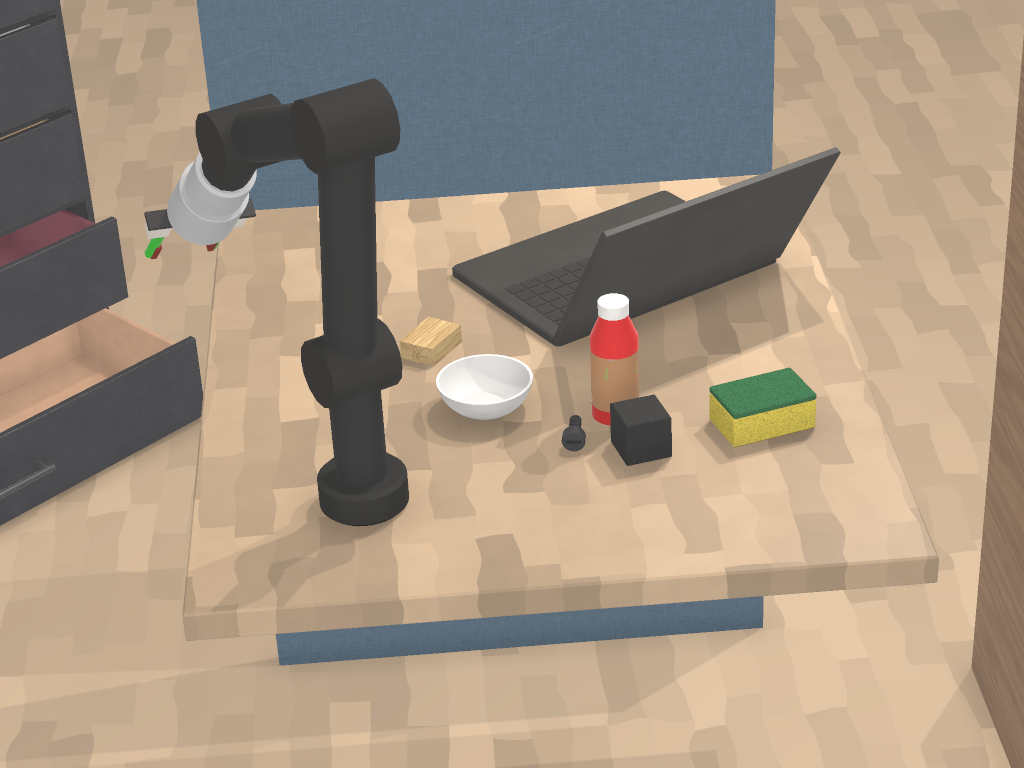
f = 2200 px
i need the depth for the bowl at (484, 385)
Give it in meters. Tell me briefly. The range from the camera to the bowl at (484, 385) is 2.22 meters.
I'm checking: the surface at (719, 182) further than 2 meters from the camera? yep
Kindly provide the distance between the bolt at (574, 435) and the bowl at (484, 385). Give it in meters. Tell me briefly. A string stretched from the bolt at (574, 435) to the bowl at (484, 385) would measure 0.15 meters.
